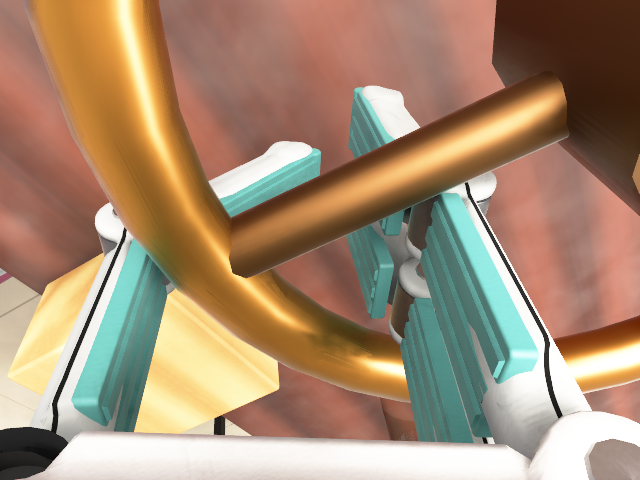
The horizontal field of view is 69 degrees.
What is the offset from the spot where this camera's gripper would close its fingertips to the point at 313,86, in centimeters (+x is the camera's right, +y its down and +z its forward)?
(0.1, -5.1, 7.4)

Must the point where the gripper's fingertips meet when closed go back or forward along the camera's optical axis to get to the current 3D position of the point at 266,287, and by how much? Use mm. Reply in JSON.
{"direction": "back", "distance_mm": 40}

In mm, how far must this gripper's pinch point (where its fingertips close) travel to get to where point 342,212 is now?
52

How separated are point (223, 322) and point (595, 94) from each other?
2.86 inches

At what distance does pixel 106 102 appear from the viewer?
60 millimetres

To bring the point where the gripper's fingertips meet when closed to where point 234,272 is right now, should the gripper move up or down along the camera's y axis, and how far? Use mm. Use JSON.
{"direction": "down", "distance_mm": 22}

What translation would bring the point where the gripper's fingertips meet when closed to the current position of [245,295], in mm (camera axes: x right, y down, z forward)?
(-11, 27, -43)

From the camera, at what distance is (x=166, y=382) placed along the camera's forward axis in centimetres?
22.5

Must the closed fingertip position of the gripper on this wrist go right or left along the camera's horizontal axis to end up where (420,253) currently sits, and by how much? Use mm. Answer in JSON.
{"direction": "right", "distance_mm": 24}

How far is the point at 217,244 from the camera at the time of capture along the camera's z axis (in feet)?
0.262

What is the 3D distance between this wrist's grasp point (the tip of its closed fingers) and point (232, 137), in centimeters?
9.7

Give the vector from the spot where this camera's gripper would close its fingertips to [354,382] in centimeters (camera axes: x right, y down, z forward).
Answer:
(1.1, 4.9, -2.1)

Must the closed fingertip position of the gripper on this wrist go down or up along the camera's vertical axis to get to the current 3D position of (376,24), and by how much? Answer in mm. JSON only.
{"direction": "up", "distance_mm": 73}

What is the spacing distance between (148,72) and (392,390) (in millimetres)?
88

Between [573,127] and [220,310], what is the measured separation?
6.7 cm

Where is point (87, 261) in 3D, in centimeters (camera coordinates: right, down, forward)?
(-12.4, 1.1, 24.7)

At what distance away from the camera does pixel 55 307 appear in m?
0.228

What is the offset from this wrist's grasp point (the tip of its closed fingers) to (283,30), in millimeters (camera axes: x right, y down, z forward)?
(-11, -69, 58)

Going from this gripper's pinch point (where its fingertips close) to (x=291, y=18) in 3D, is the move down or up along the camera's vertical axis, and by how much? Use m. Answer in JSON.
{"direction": "up", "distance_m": 0.072}

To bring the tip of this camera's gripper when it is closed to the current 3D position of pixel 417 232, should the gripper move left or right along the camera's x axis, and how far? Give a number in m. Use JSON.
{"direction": "right", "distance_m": 0.023}
